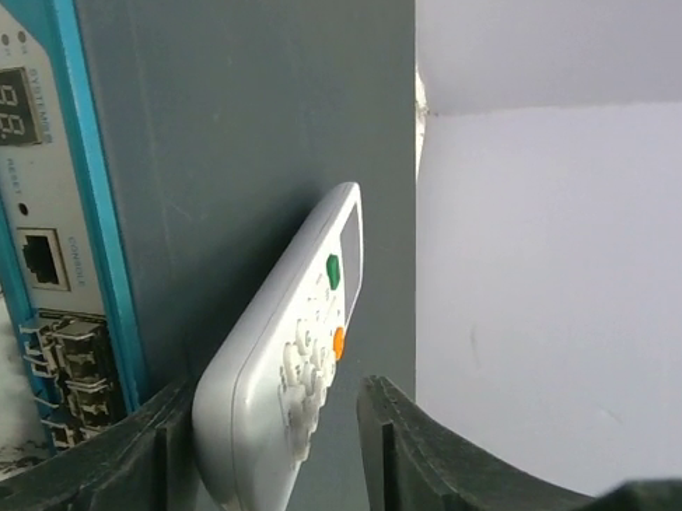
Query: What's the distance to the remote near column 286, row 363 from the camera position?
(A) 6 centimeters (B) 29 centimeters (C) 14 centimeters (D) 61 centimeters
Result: (C) 14 centimeters
